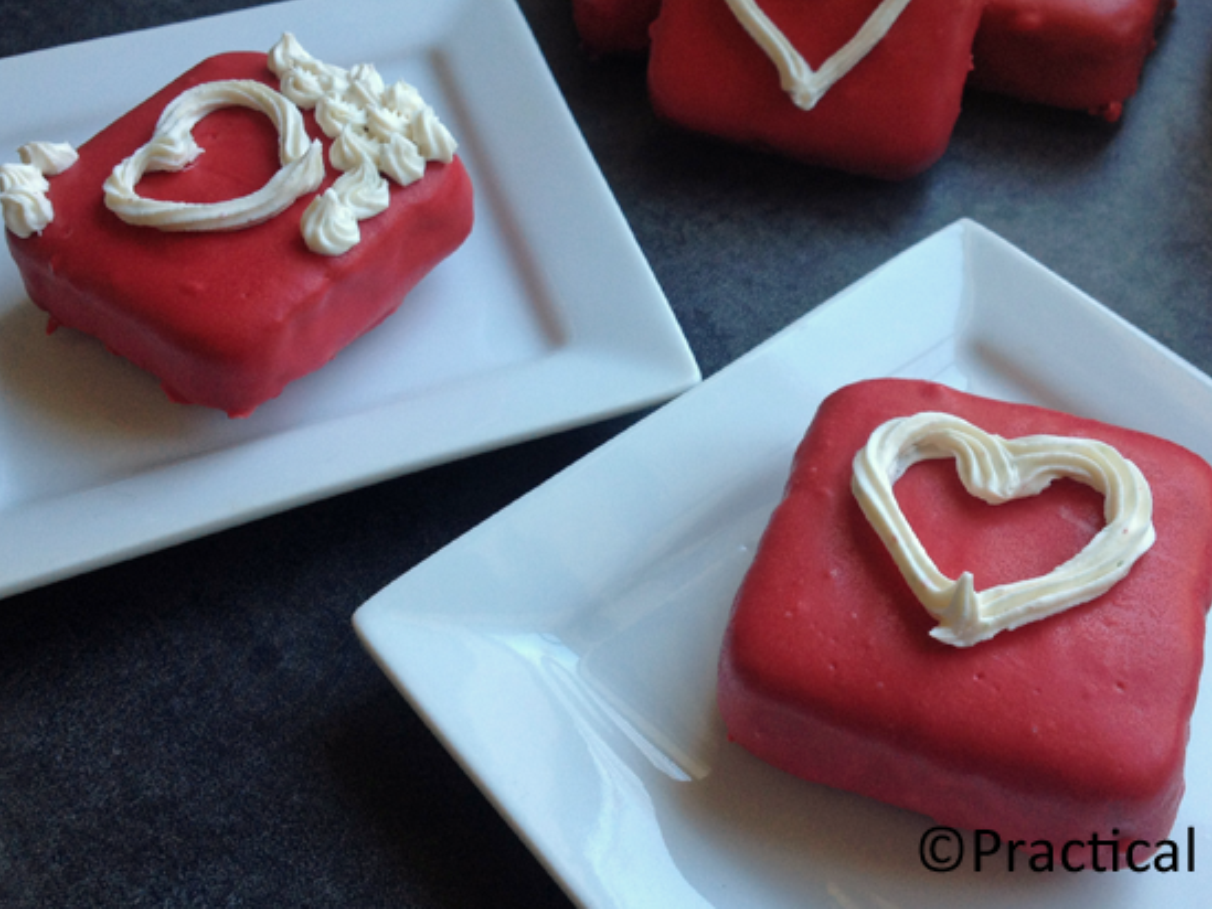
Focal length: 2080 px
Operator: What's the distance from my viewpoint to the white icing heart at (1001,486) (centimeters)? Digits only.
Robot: 32.0
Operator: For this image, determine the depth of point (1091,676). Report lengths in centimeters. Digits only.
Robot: 30.0
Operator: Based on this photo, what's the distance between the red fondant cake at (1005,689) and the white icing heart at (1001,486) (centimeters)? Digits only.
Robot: 3.5
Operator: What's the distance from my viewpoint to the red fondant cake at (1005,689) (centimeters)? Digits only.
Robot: 29.9
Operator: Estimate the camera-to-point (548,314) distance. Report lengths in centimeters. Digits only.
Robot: 38.3
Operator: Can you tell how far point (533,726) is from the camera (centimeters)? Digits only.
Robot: 31.6
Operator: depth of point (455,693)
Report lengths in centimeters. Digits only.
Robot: 31.6
